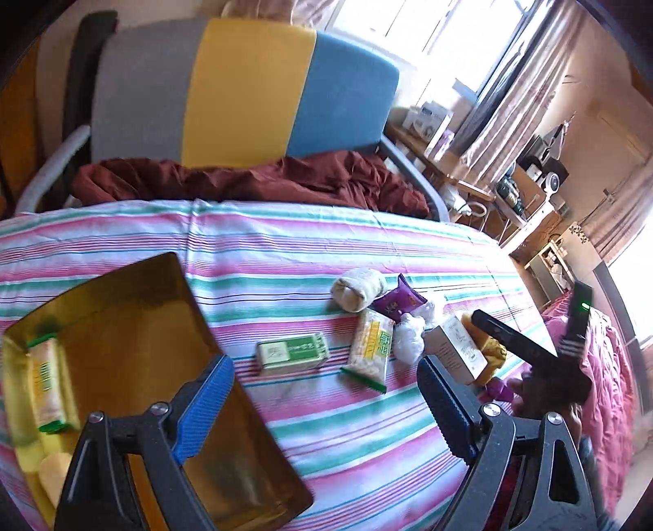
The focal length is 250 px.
Query: Is there a green box in view? Yes or no?
Result: Yes
Query: Estimate the true distance between the spot at x=331, y=146 and the rolled sock seen at x=359, y=288. Don't guess: give "unknown" if it isn't shown.
Result: Around 76.3 centimeters
Query: If you stretched a string from the spot at x=200, y=124 straight to the cracker packet seen at x=371, y=347, how long would it be? Don't guess: give "unknown" if it isn't shown.
Result: Around 82.5 centimeters
Query: Point to the purple sachet. Don't guess: give "unknown" if it isn't shown.
Result: x=397, y=302
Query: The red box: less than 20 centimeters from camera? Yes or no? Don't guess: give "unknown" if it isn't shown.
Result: unknown
Query: Say whether the spot at x=240, y=355 is located less than 47 centimeters from the camera that shot this. Yes or no?
Result: Yes
Query: Figure out whether the spot at x=431, y=233 or the spot at x=169, y=305 is nearer the camera.
Result: The spot at x=169, y=305
